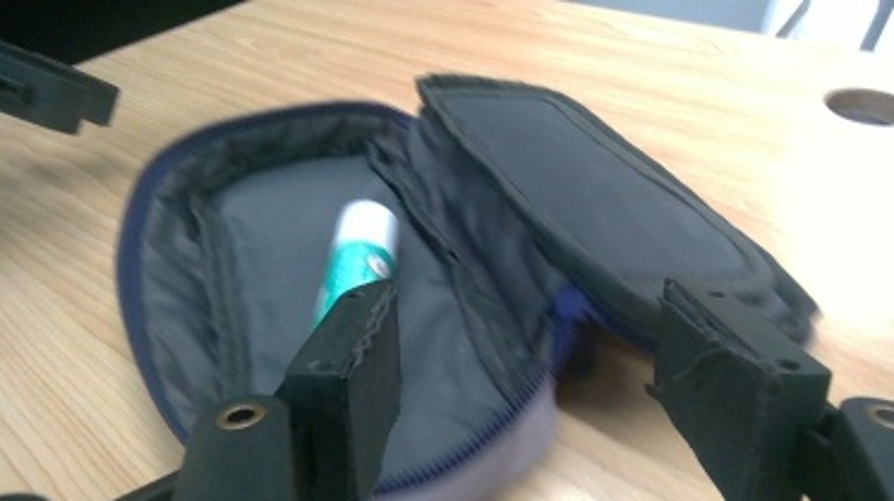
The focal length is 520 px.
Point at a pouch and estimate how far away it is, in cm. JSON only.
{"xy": [554, 226], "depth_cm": 17.9}
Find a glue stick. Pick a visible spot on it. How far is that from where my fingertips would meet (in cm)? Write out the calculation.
Where the fingertips would meet: pixel (526, 317), depth ≈ 11.2 cm
Glue stick: pixel (365, 245), depth ≈ 20.4 cm
Ahead = object depth - fingertip depth = 20.4 - 11.2 = 9.2 cm
Right of the fingertips ≈ -5.6 cm
Down from the fingertips ≈ -2.3 cm
Straight-line distance = sqrt(ahead^2 + right^2 + down^2) = sqrt(9.2^2 + (-5.6)^2 + (-2.3)^2) = 11.0 cm
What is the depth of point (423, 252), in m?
0.234
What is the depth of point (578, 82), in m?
0.357
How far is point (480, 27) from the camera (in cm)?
43.7
